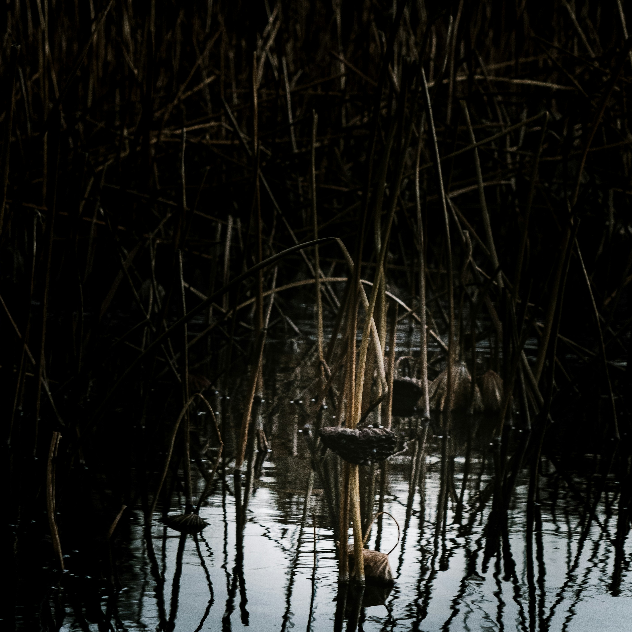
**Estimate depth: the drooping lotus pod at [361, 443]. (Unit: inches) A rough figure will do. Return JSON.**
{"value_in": 91}

